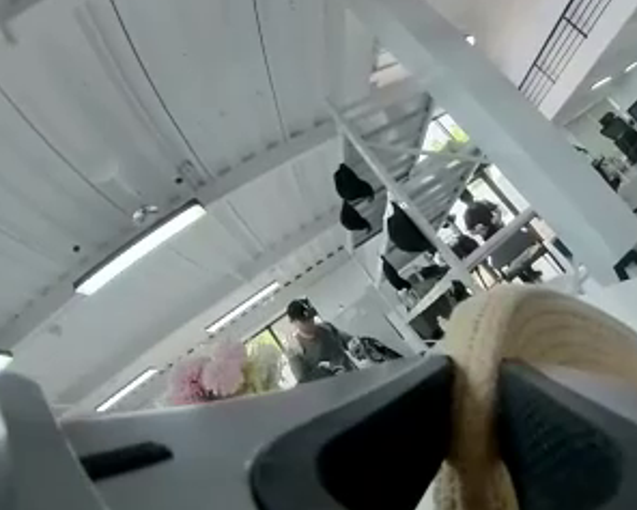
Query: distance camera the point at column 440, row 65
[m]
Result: 1.18 metres
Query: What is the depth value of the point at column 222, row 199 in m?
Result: 2.97 metres
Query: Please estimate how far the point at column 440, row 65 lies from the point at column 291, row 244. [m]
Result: 3.53 metres
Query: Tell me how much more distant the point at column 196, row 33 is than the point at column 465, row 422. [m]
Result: 1.64 metres
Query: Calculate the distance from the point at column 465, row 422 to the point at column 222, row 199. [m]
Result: 3.05 metres
